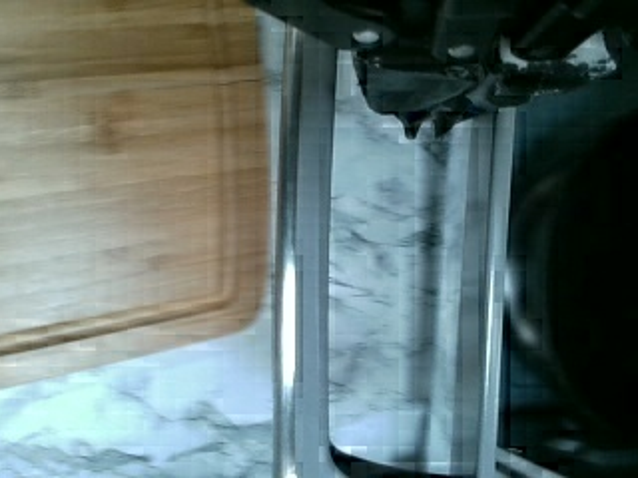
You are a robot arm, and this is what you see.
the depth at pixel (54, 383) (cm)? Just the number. 30.5
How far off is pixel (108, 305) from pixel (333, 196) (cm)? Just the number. 13.4
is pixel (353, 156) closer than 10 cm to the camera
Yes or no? No.
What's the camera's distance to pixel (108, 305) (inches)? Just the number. 11.6
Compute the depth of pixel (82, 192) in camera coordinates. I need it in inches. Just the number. 11.3
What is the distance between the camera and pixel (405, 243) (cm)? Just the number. 36.1
